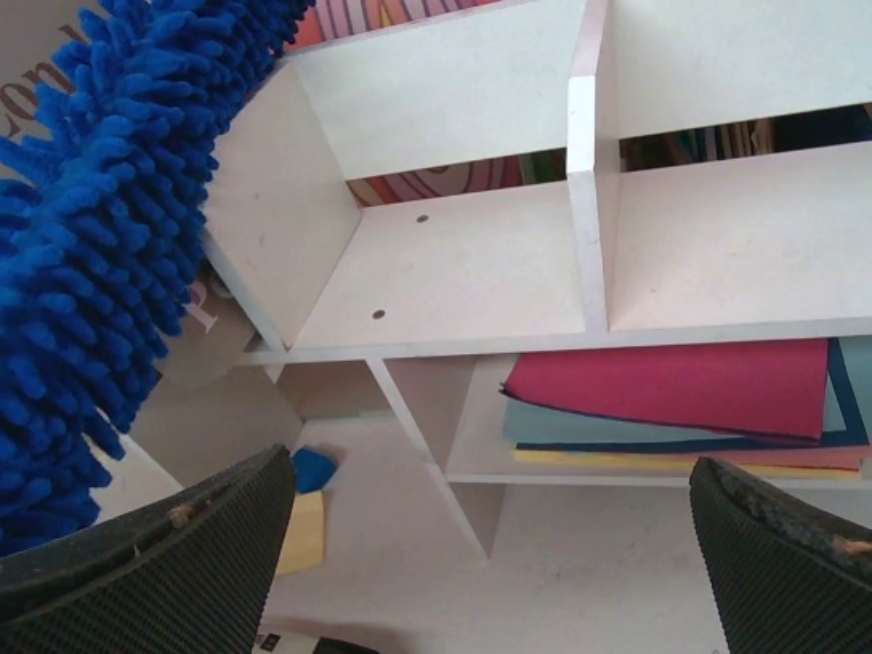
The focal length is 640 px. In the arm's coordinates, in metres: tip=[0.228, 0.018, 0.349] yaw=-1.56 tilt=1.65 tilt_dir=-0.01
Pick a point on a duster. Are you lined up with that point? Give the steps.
Duster: at (100, 241)
Where the gripper would land if lowered straight down: below the image
Offset right in the image ≈ -0.147 m
Offset up in the image ≈ 0.113 m
Image right, in the arm's axes = (cos(yaw), sin(yaw)) = (cos(-1.56), sin(-1.56)) = (0.011, -1.000)
Image up, in the arm's axes = (-sin(yaw), cos(yaw)) = (1.000, 0.011)
Move = offset right × image right + offset up × image up = -0.147 × (0.011, -1.000) + 0.113 × (1.000, 0.011) = (0.111, 0.148) m
New position = tip + move = (0.228, 0.018) + (0.111, 0.148) = (0.339, 0.166) m
Distance to move = √(0.111² + 0.148²) = 0.185 m
Lined up (within 0.02 m)? 0.185 ≥ 0.02, so no
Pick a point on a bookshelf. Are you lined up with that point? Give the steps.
Bookshelf: at (468, 273)
Where the gripper would land if lowered straight down: below the image
Offset right in the image ≈ -0.042 m
Offset up in the image ≈ 0.218 m
Image right, in the arm's axes = (cos(yaw), sin(yaw)) = (cos(-1.56), sin(-1.56)) = (0.011, -1.000)
Image up, in the arm's axes = (-sin(yaw), cos(yaw)) = (1.000, 0.011)
Move = offset right × image right + offset up × image up = -0.042 × (0.011, -1.000) + 0.218 × (1.000, 0.011) = (0.218, 0.044) m
New position = tip + move = (0.228, 0.018) + (0.218, 0.044) = (0.446, 0.062) m
Distance to move = √(0.218² + 0.044²) = 0.222 m
Lined up (within 0.02 m)? 0.222 ≥ 0.02, so no
